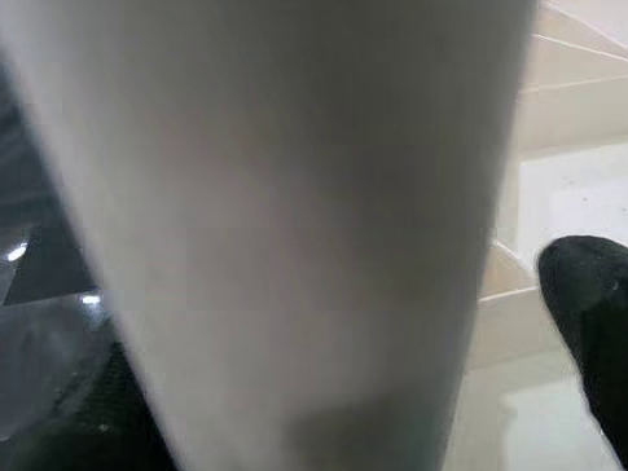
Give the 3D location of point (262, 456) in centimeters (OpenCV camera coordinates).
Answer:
(-0.6, 2.6, 6.4)

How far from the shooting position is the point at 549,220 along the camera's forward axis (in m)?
0.236

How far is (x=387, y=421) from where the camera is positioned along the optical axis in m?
0.066

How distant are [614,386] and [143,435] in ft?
0.205

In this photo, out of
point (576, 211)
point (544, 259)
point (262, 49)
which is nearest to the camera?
point (262, 49)

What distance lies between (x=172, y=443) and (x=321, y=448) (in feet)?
0.066

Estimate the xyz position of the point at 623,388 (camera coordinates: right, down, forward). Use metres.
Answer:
(0.042, 0.021, 0.069)

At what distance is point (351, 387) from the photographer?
0.061 m

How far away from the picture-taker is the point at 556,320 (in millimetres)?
89

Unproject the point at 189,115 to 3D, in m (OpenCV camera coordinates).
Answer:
(-0.012, -0.012, 0.051)

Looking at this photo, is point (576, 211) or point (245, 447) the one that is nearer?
point (245, 447)

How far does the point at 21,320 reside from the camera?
0.223 metres

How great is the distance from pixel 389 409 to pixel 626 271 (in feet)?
0.137

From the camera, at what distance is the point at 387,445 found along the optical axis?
0.067m

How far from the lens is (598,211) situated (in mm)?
240

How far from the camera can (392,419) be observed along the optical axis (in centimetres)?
6.6

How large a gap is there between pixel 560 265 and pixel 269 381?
0.189 feet

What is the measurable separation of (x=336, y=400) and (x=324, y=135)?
3.0 centimetres

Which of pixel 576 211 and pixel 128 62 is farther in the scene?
pixel 576 211

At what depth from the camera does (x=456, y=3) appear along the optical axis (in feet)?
0.226

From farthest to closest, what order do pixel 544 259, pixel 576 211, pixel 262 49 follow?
pixel 576 211 → pixel 544 259 → pixel 262 49

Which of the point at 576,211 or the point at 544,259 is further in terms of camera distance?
the point at 576,211
